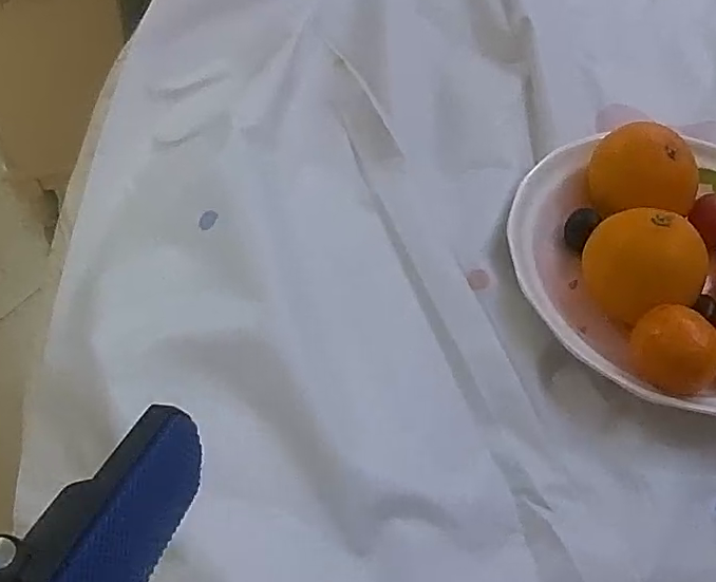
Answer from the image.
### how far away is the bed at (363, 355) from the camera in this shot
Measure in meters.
The depth is 0.278 meters.

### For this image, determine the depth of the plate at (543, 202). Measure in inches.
Somewhere near 13.4 inches.

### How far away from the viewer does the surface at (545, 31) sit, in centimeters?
The surface at (545, 31) sits about 42.8 centimeters away.

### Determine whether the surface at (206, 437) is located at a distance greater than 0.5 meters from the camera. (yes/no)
no

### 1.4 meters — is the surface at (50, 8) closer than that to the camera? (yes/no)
yes

